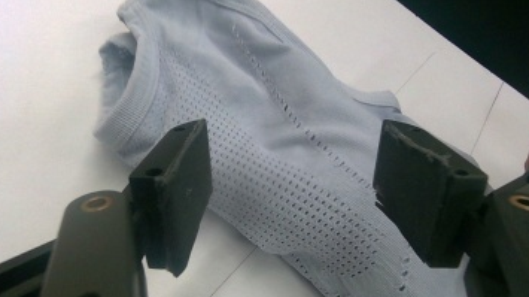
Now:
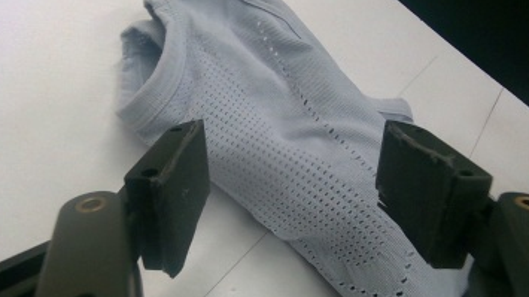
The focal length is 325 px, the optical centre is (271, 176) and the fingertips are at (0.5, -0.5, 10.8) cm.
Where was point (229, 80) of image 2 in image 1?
[205, 91]
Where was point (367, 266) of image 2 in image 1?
[362, 277]
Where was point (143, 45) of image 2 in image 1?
[125, 58]
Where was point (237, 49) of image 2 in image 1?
[213, 58]
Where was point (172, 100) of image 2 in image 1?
[146, 118]
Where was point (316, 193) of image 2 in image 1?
[301, 205]
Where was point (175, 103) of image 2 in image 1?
[150, 121]
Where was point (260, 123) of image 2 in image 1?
[239, 134]
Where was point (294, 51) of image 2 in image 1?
[271, 54]
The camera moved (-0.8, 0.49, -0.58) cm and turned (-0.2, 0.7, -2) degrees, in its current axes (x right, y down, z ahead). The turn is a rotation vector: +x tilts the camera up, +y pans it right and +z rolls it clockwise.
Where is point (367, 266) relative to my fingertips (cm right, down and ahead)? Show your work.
In image 1: (362, 277)
Lens distortion: small
Corrected for the turn = (362, 277) rotated by (0.2, -0.7, 2) degrees = (354, 278)
Disparity in x = 354 - 367 = -13 px
Pixels from centre = 354 - 271 = 83 px
Depth = (focal length * move right - pixels from centre * move ahead) / disparity = (325 * (-0.8) - 83 * (-0.58)) / (-13) = (-260 - (-48.14)) / (-13) = -211.86 / (-13) = 16.3 cm
Right of the camera = (x - centre x) * depth / focal length = (367 - 271) * 16.3 / 325 = 4.8 cm
Down from the camera = (y - centre y) * depth / focal length = (266 - 176) * 16.3 / 325 = 4.5 cm
From the fingertips = (right, down, depth) - fingertips = (4.8, 4.5, 16.3) - (0.5, -0.5, 10.8) = (4.3, 5.0, 5.5) cm
If I closed now, would that point be between the fingertips? no
